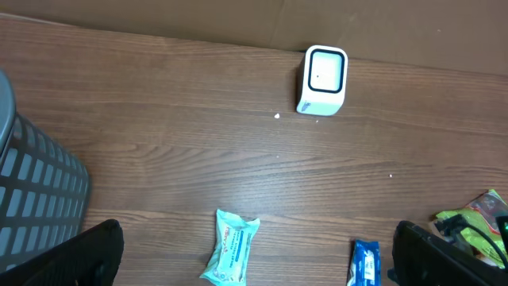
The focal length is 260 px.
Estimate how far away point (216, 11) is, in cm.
50.9
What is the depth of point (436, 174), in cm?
57.0
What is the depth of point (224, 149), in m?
0.516
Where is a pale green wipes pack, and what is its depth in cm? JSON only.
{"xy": [225, 272], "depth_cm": 41.8}
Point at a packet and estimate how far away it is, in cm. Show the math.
Position in the image: (362, 253)
Opposite edges: (351, 262), (379, 262)
Size in the image = 379 - 351 = 28 px
True size ≈ 5.1 cm
Distance = focal length · true size / size in the image = 260 · 5.1 / 28 = 47.4 cm
